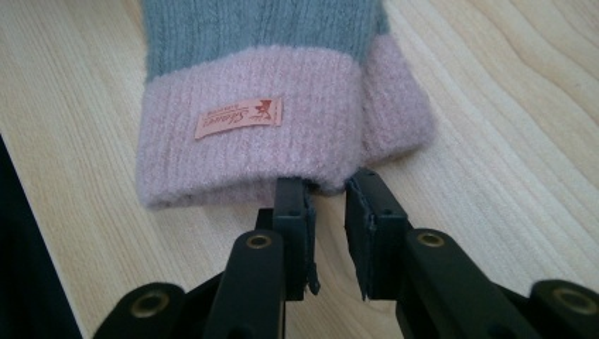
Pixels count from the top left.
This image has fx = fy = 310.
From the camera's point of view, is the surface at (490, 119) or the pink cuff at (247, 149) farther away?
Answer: the surface at (490, 119)
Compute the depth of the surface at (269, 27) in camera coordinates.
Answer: 126 millimeters
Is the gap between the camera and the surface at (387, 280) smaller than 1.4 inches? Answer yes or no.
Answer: no
